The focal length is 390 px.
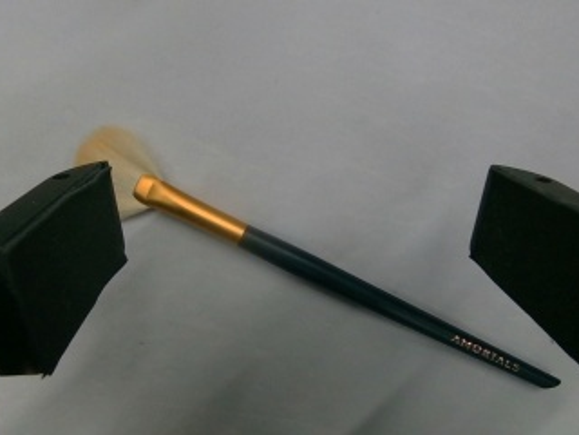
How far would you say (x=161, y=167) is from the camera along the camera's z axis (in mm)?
125

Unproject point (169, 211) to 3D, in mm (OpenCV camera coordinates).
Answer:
(-37, -2, 120)

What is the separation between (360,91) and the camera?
0.435ft

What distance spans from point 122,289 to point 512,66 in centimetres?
15.0

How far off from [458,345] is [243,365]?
0.224 ft

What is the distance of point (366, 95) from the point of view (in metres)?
0.133

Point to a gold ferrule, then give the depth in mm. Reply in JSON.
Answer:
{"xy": [190, 211], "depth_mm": 120}

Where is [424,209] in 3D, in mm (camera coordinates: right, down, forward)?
(44, -3, 131)

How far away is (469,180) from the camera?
0.438ft

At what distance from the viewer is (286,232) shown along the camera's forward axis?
0.126 m

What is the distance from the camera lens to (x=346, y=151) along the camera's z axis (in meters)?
0.131

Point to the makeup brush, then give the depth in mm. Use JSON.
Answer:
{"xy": [326, 276], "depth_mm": 123}

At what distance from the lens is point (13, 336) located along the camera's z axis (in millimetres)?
59

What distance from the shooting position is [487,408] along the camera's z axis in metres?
0.128

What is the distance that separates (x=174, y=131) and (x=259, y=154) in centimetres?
2.9

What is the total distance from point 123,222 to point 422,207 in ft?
0.317
